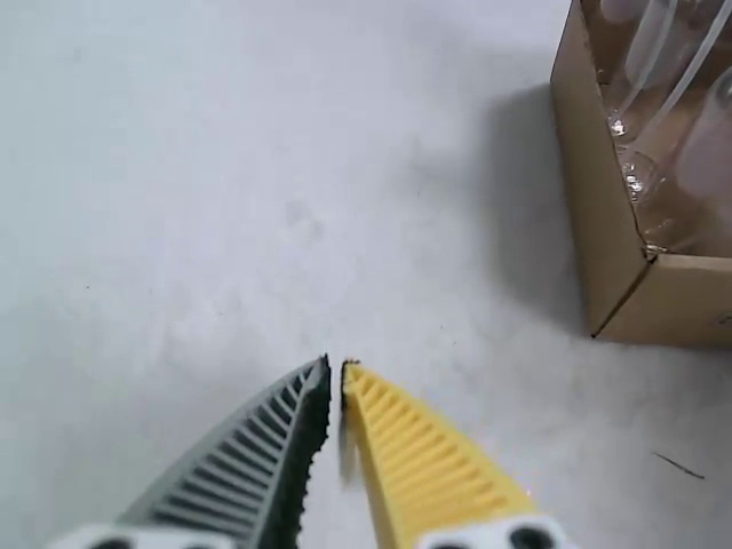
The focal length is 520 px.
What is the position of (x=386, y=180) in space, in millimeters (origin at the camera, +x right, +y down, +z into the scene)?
(9, -44, 241)

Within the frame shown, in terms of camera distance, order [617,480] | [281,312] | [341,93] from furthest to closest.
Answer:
[341,93] → [281,312] → [617,480]

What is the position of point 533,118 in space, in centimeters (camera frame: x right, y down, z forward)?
(8.3, -7.9, 26.0)

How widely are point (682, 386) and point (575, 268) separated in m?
0.057

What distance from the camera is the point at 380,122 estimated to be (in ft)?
0.860

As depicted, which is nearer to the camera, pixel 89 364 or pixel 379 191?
pixel 89 364

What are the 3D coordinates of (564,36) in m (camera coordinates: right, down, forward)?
(0.093, -0.114, 0.246)

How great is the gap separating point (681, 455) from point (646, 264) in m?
0.069

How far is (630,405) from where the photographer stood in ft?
0.584

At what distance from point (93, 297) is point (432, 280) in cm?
13.9

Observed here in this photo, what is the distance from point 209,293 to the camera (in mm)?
210

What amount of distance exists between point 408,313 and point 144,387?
0.102 m

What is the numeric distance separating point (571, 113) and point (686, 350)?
11.0 cm

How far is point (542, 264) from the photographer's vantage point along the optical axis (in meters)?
0.212

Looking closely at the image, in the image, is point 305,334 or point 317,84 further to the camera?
point 317,84

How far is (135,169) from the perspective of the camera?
0.252m

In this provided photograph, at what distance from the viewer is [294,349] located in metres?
0.194

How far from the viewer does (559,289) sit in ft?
0.673

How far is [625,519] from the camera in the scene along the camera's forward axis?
158 millimetres

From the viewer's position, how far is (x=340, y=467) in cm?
16.9

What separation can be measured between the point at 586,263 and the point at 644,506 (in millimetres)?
87

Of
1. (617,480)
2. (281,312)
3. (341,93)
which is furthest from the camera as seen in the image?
(341,93)

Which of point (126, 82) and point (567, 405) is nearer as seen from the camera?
point (567, 405)
